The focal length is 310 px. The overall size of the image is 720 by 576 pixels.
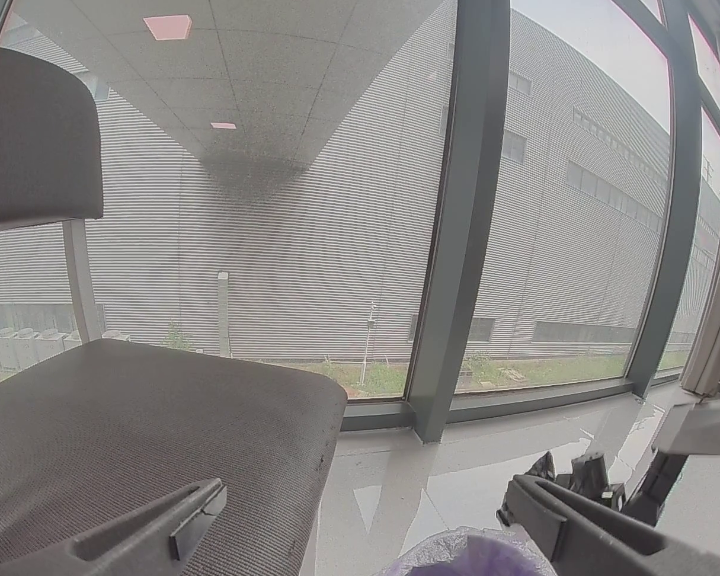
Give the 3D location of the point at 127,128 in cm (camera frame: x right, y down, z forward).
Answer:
(-56.8, -41.3, 61.0)

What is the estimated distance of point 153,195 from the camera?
659 millimetres

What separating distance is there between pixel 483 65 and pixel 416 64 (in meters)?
0.18

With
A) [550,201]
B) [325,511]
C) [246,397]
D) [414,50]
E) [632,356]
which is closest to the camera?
[246,397]

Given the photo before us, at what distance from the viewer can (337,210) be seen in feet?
2.61

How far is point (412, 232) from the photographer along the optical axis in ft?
2.83

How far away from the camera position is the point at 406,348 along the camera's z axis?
946mm

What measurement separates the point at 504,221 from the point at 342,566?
1.03 metres

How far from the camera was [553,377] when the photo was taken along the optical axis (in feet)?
3.88

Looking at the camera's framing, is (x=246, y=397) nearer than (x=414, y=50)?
Yes

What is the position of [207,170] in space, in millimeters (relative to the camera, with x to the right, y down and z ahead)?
(-368, -293, 686)

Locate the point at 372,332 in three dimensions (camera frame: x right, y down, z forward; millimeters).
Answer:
(38, 131, 904)

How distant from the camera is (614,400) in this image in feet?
3.97

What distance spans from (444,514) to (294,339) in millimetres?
607

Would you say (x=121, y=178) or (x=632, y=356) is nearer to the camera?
(x=121, y=178)

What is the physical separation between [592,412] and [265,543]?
1.53m

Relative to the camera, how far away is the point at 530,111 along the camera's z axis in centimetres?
87.2

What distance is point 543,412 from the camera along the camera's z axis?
1.09 m

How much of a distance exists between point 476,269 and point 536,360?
2.122 feet

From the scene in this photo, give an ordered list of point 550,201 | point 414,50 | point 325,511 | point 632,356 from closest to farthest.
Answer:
point 325,511 → point 414,50 → point 550,201 → point 632,356

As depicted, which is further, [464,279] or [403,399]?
[403,399]

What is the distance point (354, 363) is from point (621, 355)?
148.0cm

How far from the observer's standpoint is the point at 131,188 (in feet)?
2.10
